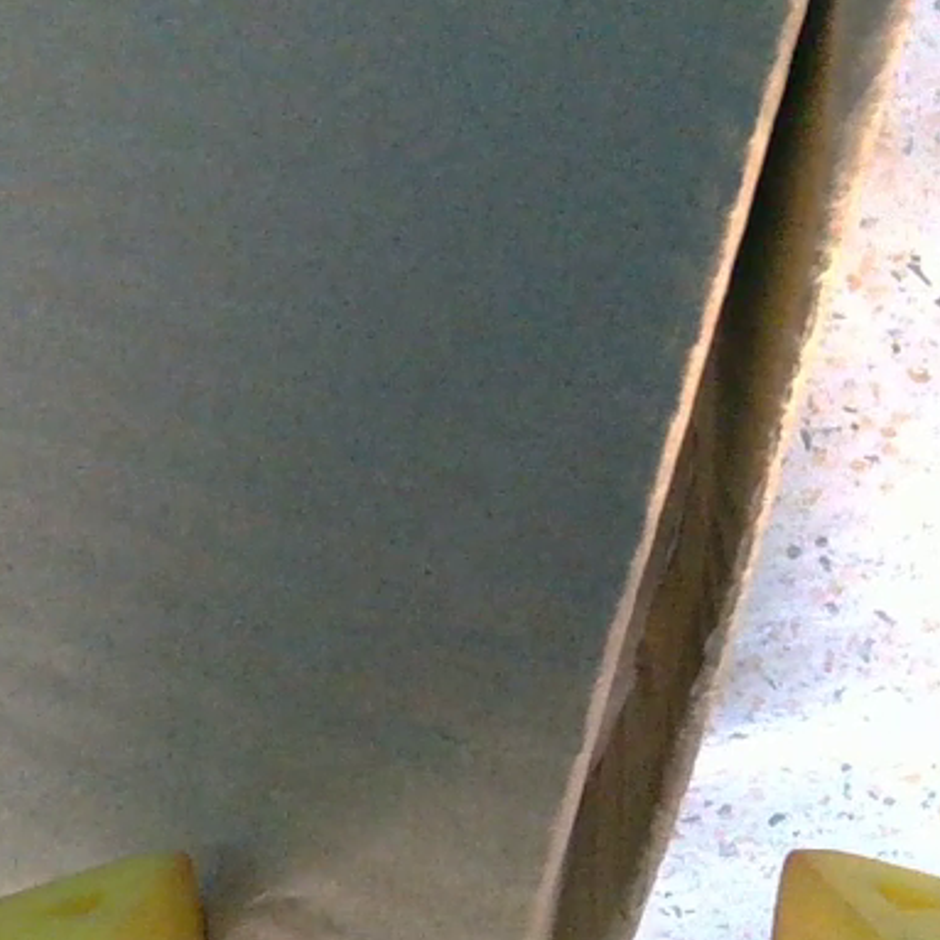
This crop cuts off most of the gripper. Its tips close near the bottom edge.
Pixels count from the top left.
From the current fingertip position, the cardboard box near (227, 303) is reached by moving 1 inch to the left, 2 inches up and 1 inch forward.
